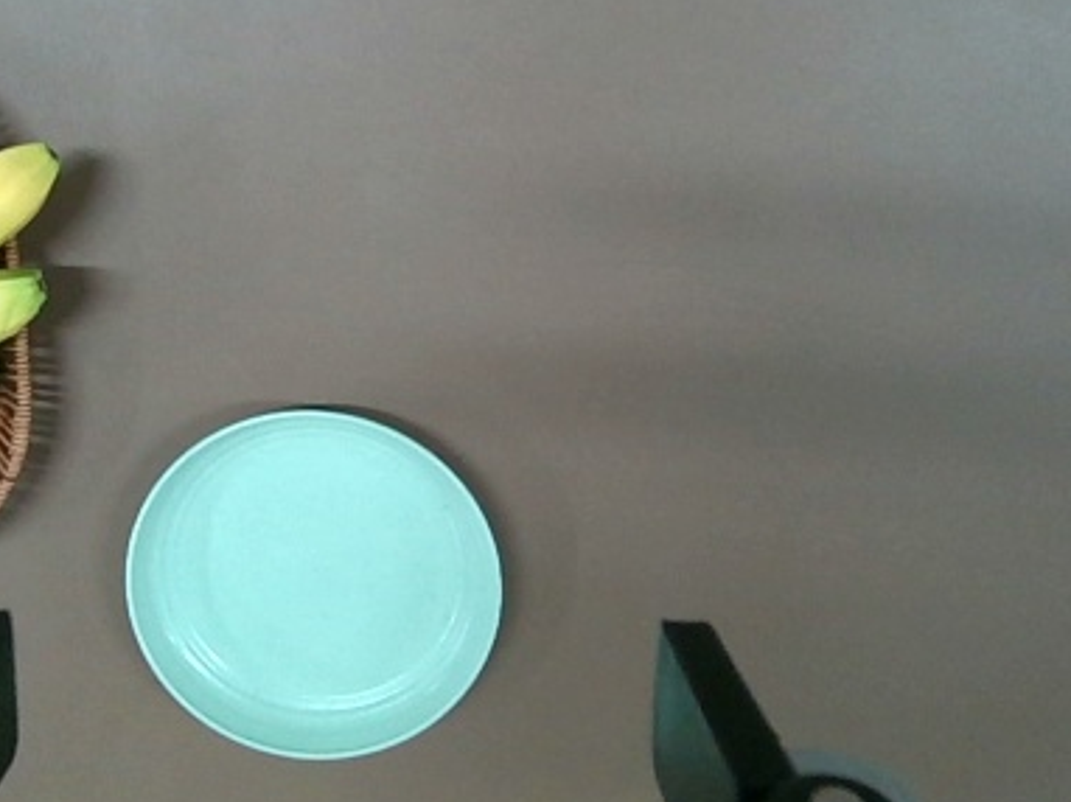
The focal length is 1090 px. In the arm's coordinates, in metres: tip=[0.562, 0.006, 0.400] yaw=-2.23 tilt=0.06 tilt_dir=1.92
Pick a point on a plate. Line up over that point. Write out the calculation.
Plate: at (315, 581)
Going straight down, the gripper lands at: (412, 282)
Offset right in the picture ≈ -0.056 m
Offset up in the picture ≈ -0.165 m
Picture right, in the arm's axes = (cos(yaw), sin(yaw)) = (cos(-2.23), sin(-2.23)) = (-0.612, -0.790)
Picture up, in the arm's axes = (-sin(yaw), cos(yaw)) = (0.790, -0.612)
Move = offset right * picture right + offset up * picture up = -0.056 * (-0.612, -0.790) + (-0.165) * (0.790, -0.612) = (-0.096, 0.145) m
Goal = tip + move = (0.562, 0.006) + (-0.096, 0.145) = (0.466, 0.151) m
Length of the move = sqrt((-0.096)^2 + 0.145^2) = 0.174 m
Lined up before moving (within 0.02 m)? 0.174 >= 0.02, so no
